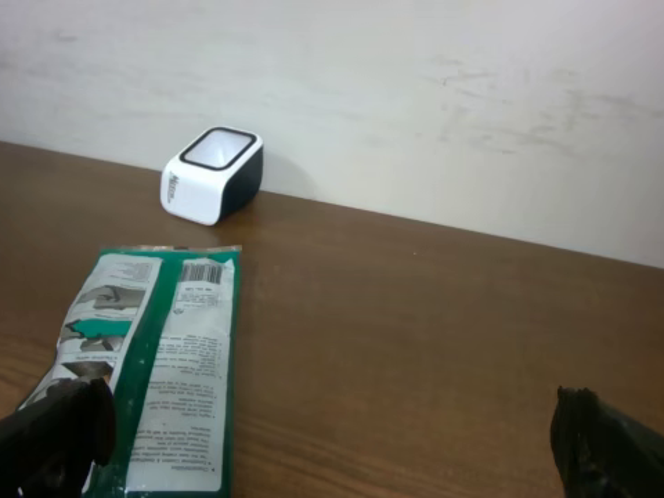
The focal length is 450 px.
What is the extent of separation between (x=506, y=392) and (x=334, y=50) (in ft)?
1.395

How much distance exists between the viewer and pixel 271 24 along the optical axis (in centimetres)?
54.8

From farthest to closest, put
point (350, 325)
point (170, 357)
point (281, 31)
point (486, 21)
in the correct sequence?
1. point (281, 31)
2. point (486, 21)
3. point (350, 325)
4. point (170, 357)

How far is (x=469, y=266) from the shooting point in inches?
20.79

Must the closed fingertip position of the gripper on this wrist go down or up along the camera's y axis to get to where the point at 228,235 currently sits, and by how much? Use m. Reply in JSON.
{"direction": "up", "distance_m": 0.050}

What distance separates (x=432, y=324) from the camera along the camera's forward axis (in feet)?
1.376

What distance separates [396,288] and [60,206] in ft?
1.379

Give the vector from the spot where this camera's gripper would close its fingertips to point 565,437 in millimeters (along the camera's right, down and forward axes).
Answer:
(49, 3, -4)

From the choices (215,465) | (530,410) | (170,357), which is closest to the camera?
(215,465)

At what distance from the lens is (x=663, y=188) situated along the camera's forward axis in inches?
21.11

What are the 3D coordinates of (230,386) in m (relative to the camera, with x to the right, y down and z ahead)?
(-0.070, 0.094, 0.305)

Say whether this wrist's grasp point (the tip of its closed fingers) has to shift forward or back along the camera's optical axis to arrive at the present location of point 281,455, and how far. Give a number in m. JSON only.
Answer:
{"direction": "forward", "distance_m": 0.186}

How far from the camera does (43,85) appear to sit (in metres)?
0.659

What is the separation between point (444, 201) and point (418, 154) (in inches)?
2.90

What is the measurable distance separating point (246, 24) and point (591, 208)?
488 millimetres

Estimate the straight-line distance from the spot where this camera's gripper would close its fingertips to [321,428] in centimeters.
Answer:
22.6

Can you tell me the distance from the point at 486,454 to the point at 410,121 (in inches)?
15.67

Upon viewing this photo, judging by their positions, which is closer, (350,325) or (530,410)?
(530,410)

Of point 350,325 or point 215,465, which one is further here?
point 350,325

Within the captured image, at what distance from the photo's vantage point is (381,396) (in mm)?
335

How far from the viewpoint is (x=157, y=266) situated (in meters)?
0.419

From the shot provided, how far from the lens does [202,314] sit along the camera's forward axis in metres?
0.365

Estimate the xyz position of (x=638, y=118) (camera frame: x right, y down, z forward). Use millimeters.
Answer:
(343, -147, 507)

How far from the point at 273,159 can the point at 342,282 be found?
0.250m

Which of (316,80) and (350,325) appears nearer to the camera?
(350,325)

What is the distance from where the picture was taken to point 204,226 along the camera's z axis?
542 mm

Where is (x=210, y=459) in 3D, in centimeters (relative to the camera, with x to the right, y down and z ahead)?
(-7.0, 12.2, 25.7)
